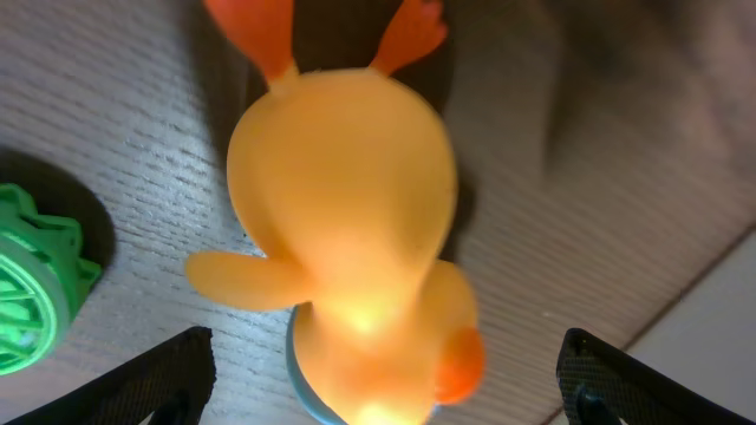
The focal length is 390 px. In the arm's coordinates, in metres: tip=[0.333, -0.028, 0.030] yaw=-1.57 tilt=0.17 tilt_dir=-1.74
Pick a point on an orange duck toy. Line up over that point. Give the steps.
Orange duck toy: pixel (343, 172)
Spot straight below the gripper: (376, 348)
Offset right in the picture ≈ -0.006 m
Offset up in the picture ≈ 0.046 m
Picture right, in the arm's axes = (cos(yaw), sin(yaw)) = (cos(-1.57), sin(-1.57)) = (0.001, -1.000)
Picture up, in the arm's axes = (-sin(yaw), cos(yaw)) = (1.000, 0.001)
Move = offset right · picture right + offset up · picture up = -0.006 · (0.001, -1.000) + 0.046 · (1.000, 0.001) = (0.046, 0.006) m
Target = tip + move = (0.333, -0.028) + (0.046, 0.006) = (0.379, -0.022) m
Distance to move = √(0.046² + 0.006²) = 0.046 m
Lined up to begin with (within 0.02 m)? 0.046 ≥ 0.02, so no
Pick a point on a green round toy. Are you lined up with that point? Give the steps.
Green round toy: pixel (49, 278)
Spot straight below the gripper: (376, 348)
Offset right in the picture ≈ -0.080 m
Offset up in the picture ≈ 0.014 m
Picture right, in the arm's axes = (cos(yaw), sin(yaw)) = (cos(-1.57), sin(-1.57)) = (0.001, -1.000)
Picture up, in the arm's axes = (-sin(yaw), cos(yaw)) = (1.000, 0.001)
Move = offset right · picture right + offset up · picture up = -0.080 · (0.001, -1.000) + 0.014 · (1.000, 0.001) = (0.014, 0.080) m
Target = tip + move = (0.333, -0.028) + (0.014, 0.080) = (0.347, 0.052) m
Distance to move = √(0.014² + 0.080²) = 0.081 m
Lined up (within 0.02 m)? 0.081 ≥ 0.02, so no
